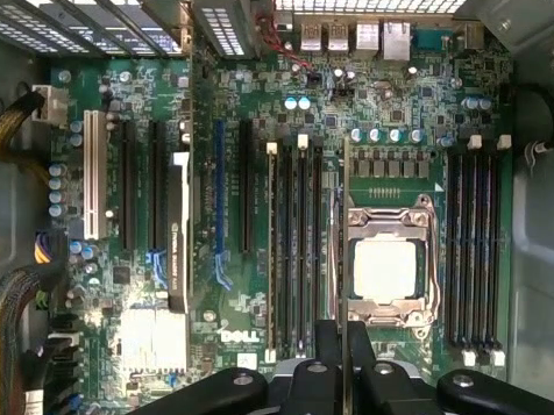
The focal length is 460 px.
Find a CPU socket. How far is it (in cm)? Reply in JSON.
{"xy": [395, 293], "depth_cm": 31.7}
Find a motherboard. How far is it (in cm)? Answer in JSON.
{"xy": [240, 201], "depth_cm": 31.5}
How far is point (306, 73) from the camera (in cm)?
31.7
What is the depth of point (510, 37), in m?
0.259
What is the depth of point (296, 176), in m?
0.315
